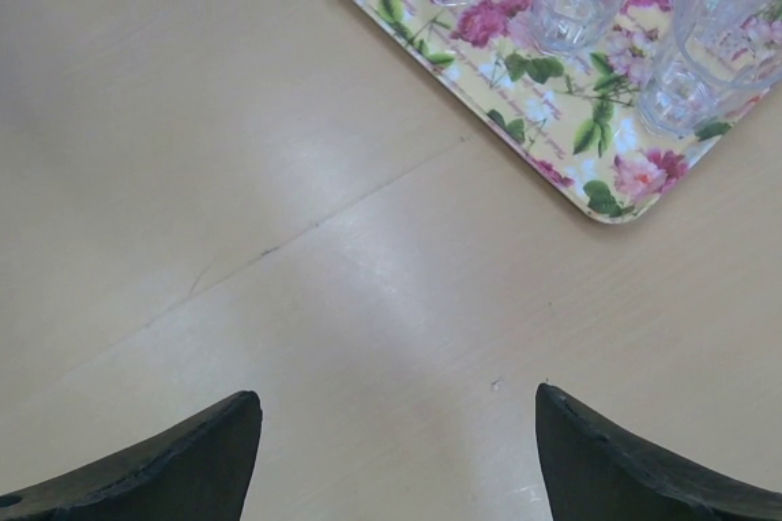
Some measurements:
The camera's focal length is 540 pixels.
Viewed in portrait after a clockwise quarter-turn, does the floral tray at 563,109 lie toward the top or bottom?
bottom
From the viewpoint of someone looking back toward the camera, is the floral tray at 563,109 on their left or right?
left
